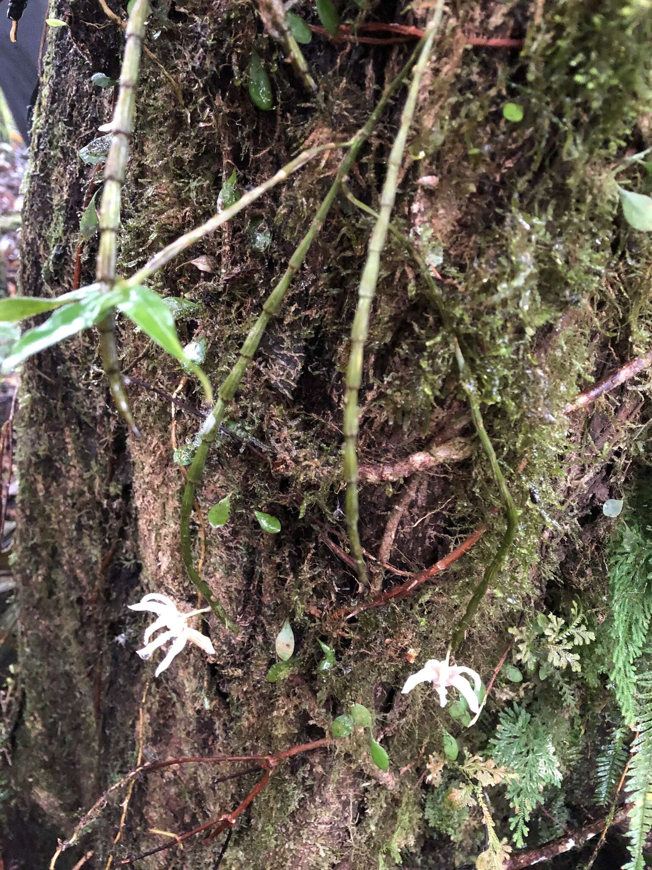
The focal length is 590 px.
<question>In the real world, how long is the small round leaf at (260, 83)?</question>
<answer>around 3.0 cm</answer>
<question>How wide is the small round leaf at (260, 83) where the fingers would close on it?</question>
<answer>around 1.1 cm</answer>
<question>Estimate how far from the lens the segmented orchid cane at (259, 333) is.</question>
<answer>around 29.0 cm</answer>
